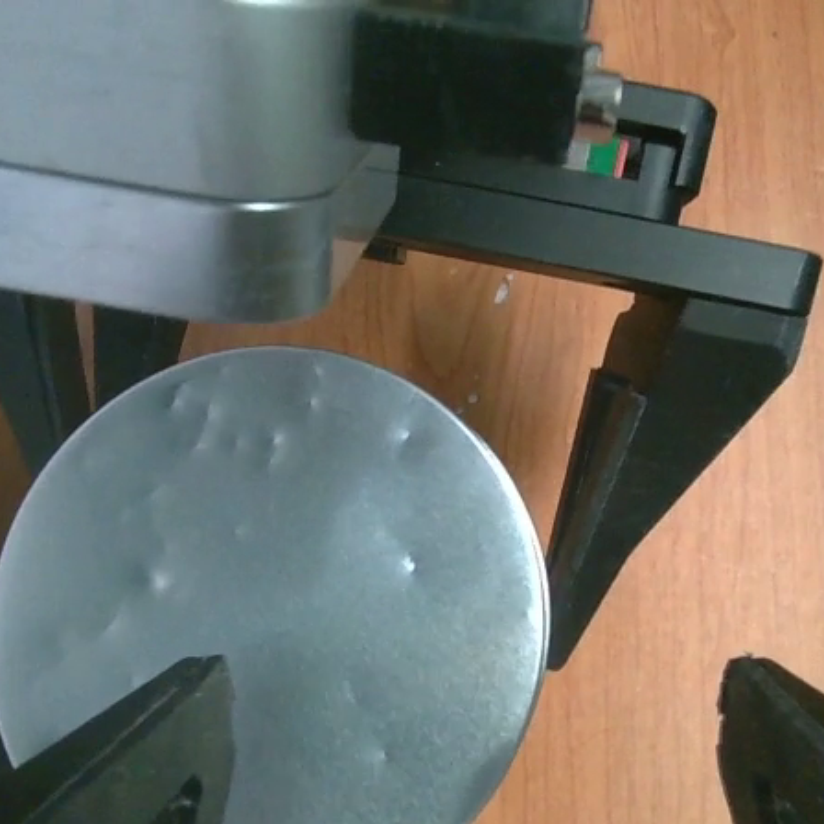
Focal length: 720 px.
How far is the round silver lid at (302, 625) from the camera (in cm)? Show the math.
Real size ≈ 8.2 cm
Endpoints: (43, 473), (515, 751)
Size in the image = sqrt((515 - 43)^2 + (751 - 473)^2) = 548 px
Depth = focal length * real size / size in the image = 720 * 8.2 / 548 = 10.8 cm
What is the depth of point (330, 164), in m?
0.05
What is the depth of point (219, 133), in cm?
4.4
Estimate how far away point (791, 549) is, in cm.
20.5
